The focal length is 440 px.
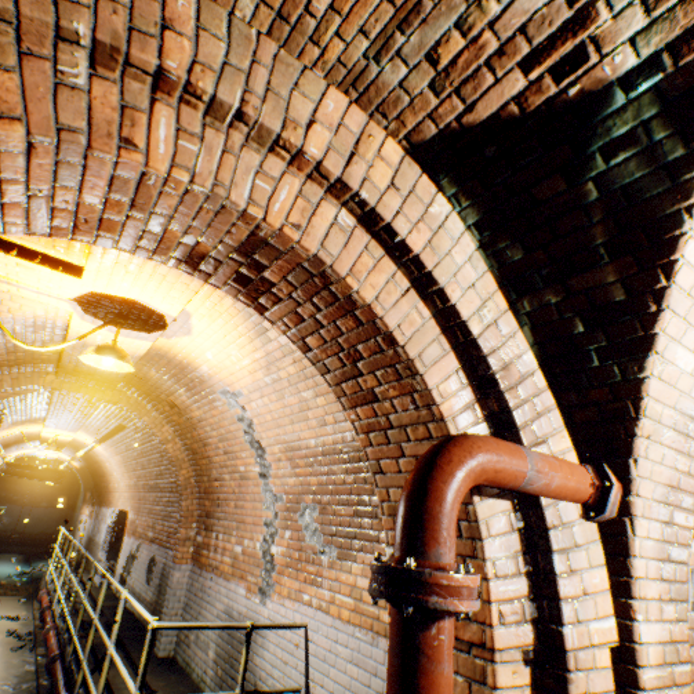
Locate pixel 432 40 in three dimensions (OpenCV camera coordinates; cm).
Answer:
(34, -121, 180)

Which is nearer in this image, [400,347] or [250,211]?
[250,211]

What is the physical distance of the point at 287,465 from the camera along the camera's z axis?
477 centimetres

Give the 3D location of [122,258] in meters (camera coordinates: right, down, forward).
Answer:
(-1.65, -0.64, 3.19)

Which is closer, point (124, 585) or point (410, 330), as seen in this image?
point (410, 330)

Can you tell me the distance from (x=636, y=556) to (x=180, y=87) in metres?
2.82

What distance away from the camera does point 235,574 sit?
5.59 metres

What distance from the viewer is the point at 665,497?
7.62 ft

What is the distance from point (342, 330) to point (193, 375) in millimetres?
3749

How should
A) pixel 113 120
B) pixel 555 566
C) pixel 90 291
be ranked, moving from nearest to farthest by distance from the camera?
1. pixel 113 120
2. pixel 555 566
3. pixel 90 291

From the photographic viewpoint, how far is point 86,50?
1.43 m

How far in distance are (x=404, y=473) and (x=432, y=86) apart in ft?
6.08

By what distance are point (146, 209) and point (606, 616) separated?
9.05 ft

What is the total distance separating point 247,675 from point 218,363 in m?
3.42

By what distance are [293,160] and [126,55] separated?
2.18 ft

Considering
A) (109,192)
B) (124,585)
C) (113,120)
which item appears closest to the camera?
(113,120)

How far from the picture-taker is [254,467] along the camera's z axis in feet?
17.9

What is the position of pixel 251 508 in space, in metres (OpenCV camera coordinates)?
(-1.23, 2.08, 5.56)

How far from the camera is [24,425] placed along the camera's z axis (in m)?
11.5

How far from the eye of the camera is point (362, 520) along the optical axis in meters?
3.76

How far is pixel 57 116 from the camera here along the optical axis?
4.56 ft

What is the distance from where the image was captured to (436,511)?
1.59m

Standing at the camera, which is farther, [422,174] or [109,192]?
[422,174]
